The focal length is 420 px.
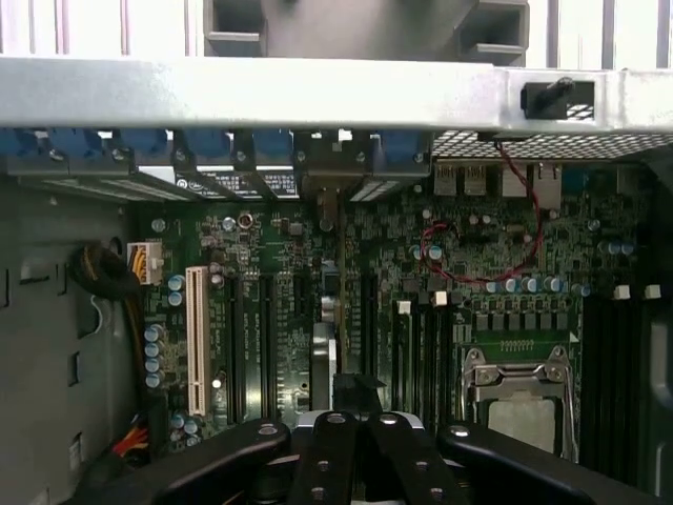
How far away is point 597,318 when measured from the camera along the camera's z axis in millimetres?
262

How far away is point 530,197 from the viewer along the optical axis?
23.1 centimetres

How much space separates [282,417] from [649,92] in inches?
9.23

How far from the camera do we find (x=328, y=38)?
0.262m

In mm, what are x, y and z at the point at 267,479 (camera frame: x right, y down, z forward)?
(-16, 51, 95)

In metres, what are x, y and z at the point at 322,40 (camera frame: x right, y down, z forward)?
(-0.009, -0.138, 0.262)

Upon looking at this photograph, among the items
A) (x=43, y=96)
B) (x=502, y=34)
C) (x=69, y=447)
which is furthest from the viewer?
(x=502, y=34)

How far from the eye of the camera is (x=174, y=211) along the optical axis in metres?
0.246

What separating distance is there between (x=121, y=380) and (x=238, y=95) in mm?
197

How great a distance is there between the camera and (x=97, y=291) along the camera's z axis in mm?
186

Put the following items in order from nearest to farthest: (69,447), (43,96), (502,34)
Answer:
(43,96), (69,447), (502,34)

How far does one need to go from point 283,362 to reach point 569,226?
0.200 metres

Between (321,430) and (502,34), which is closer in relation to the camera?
(321,430)

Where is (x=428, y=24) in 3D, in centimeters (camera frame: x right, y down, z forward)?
(6.0, -15.1, 26.6)

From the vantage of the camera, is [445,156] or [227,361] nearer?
[445,156]

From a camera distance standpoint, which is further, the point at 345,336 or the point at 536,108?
the point at 345,336

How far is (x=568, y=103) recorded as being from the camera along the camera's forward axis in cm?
10.6

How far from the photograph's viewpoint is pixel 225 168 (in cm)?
14.8

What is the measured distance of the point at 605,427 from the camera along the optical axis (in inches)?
10.48

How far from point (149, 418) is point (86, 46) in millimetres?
230

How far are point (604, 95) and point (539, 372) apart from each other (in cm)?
20.2

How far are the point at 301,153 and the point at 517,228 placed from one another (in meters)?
0.172

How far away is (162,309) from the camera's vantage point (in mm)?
247
